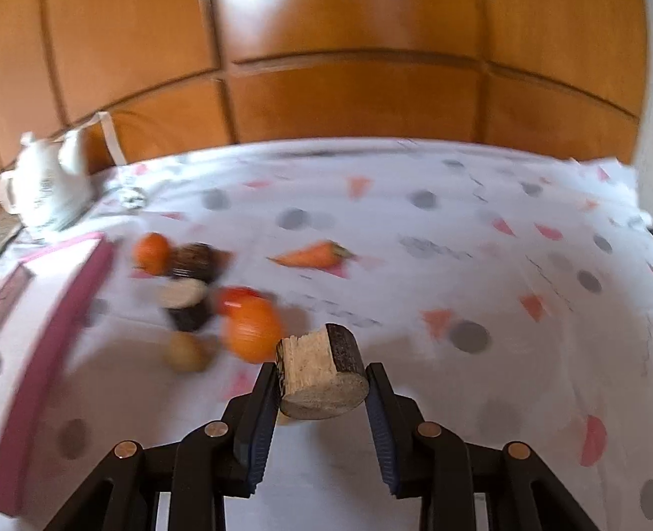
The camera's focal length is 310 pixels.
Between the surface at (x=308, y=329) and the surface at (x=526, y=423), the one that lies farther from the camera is the surface at (x=308, y=329).
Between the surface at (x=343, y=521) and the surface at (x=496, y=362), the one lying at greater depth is the surface at (x=496, y=362).
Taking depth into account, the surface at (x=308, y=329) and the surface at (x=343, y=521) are 4.9 inches apart.
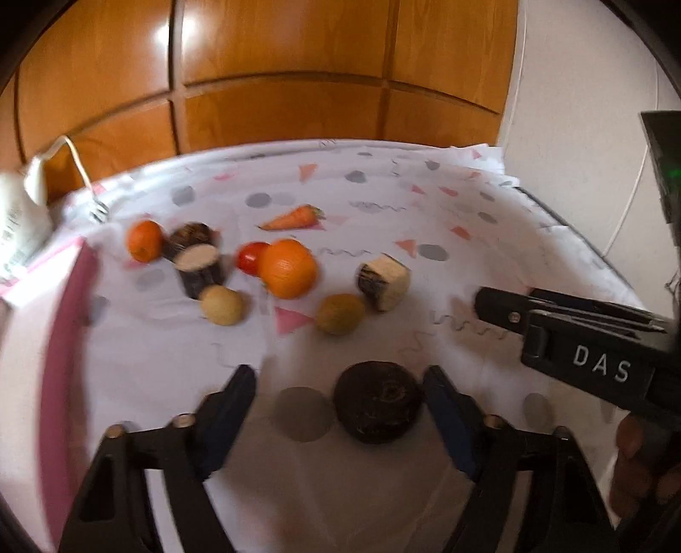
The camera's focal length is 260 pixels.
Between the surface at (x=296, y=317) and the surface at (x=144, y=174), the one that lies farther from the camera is the surface at (x=144, y=174).
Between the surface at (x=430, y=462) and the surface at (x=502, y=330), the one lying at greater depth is the surface at (x=502, y=330).
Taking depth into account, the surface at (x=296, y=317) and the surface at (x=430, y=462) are 4.6 inches apart.
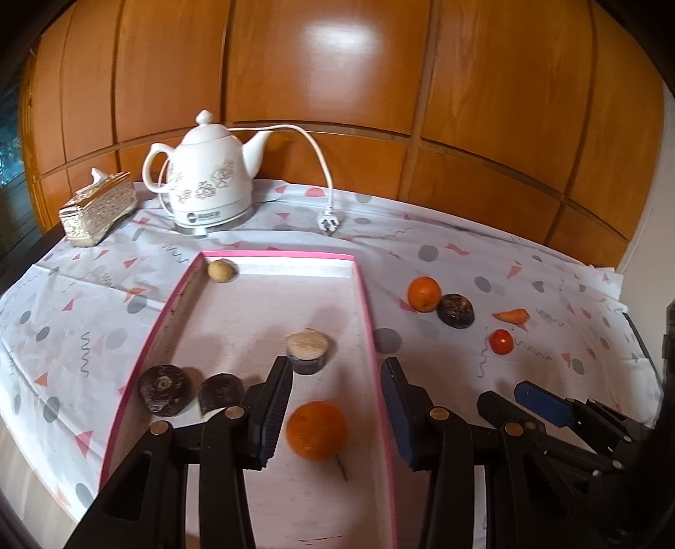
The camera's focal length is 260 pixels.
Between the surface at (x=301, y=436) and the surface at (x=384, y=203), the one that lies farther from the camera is the surface at (x=384, y=203).
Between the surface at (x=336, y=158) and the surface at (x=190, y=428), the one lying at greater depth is the surface at (x=336, y=158).
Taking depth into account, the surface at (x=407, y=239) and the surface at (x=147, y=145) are 25.5 inches apart.
